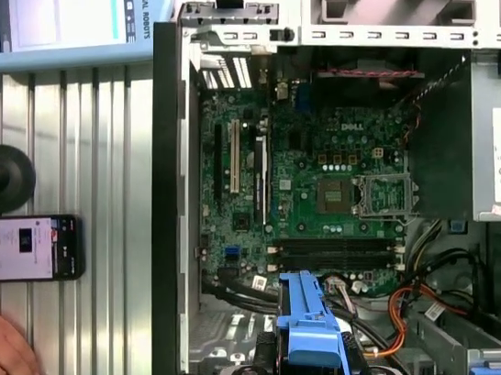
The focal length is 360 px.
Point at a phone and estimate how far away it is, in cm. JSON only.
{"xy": [39, 248], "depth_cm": 43.1}
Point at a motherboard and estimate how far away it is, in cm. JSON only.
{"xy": [306, 185], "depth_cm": 43.6}
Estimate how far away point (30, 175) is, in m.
0.443
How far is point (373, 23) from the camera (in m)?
0.452
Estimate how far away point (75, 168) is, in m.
0.447
